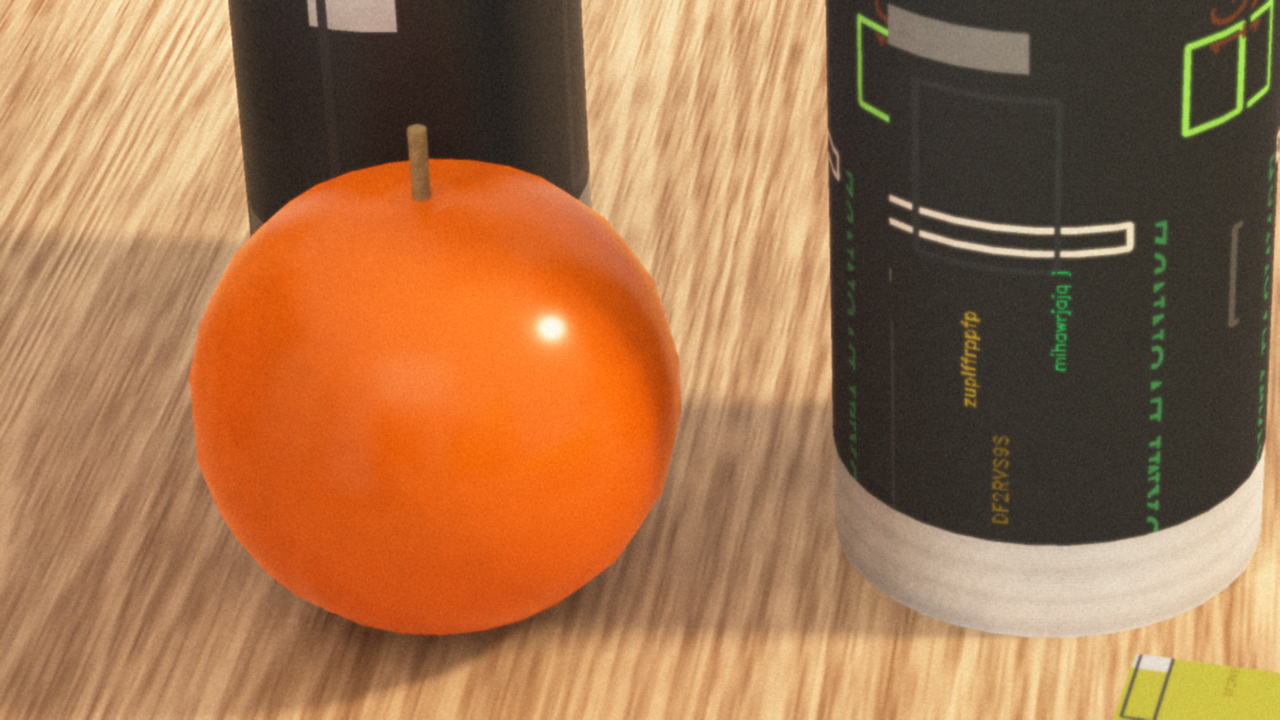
The depth of the surface at (821, 147) is 70.2 cm.
Of the pair the surface at (370, 219) and the surface at (659, 267), the one farther out is the surface at (659, 267).
Going straight from the surface at (370, 219) to the surface at (659, 267) covers 11.6 cm.
The scene depth at the surface at (437, 612) is 56.4 cm.
